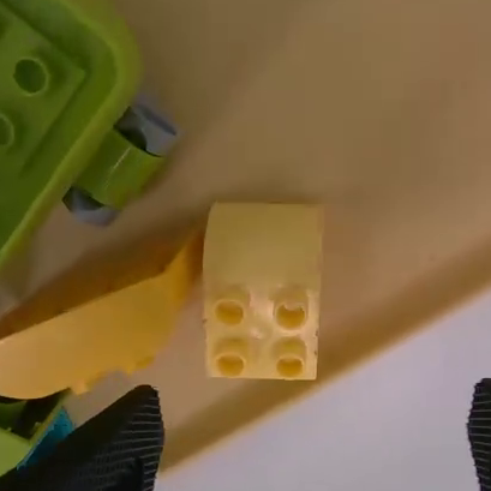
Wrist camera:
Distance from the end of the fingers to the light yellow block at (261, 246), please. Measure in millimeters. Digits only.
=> 48
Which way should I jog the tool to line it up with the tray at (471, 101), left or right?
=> right
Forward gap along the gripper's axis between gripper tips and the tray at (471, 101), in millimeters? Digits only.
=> 64
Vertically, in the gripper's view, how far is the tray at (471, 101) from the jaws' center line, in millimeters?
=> up by 50
